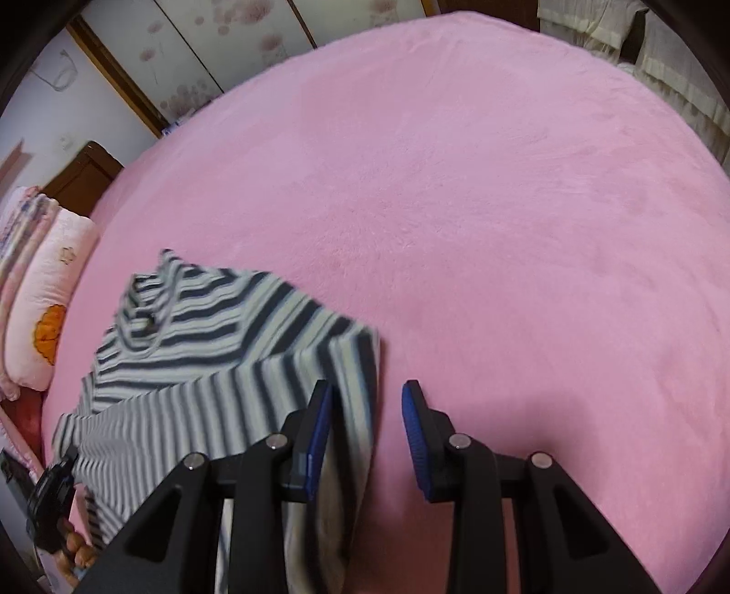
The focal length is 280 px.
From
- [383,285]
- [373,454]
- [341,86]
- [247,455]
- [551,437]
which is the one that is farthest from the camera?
[341,86]

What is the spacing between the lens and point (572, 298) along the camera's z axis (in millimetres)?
113

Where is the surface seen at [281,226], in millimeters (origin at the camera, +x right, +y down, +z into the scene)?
(-67, -70, 207)

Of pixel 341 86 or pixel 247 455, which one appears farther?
pixel 341 86

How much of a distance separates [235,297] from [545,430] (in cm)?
19.6

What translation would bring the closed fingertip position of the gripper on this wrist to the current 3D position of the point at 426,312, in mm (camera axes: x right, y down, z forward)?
(29, -38, 9)

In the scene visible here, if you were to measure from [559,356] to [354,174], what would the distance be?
0.192 metres

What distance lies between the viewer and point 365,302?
0.500 ft

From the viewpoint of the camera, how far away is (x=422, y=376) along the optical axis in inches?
5.00

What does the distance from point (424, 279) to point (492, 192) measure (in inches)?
3.07

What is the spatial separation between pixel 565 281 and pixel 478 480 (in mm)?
111

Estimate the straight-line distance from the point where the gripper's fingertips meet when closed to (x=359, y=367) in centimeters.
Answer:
1.3

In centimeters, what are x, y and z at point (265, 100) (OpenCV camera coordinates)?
(-22.8, -48.2, 46.3)

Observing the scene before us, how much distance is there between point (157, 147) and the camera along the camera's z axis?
0.903 m

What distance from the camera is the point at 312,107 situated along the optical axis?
12.73 inches

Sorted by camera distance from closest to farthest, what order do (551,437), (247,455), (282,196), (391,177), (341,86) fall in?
(247,455) → (551,437) → (391,177) → (282,196) → (341,86)

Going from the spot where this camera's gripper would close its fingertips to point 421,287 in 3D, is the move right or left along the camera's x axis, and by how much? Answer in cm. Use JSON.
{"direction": "right", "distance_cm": 2.8}

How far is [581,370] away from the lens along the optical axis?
3.92 inches

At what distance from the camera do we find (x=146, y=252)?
0.317m

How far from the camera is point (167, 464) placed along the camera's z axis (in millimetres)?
147

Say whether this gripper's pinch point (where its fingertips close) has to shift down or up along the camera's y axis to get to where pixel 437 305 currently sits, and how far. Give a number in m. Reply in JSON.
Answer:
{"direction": "up", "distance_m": 0.041}

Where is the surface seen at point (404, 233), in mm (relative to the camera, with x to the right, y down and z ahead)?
(23, -49, 163)

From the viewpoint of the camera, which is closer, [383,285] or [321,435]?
[321,435]

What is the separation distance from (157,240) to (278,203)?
0.249m

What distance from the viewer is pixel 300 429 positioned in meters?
0.085

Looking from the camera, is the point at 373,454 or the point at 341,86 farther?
the point at 341,86

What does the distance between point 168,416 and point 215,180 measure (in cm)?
31.2
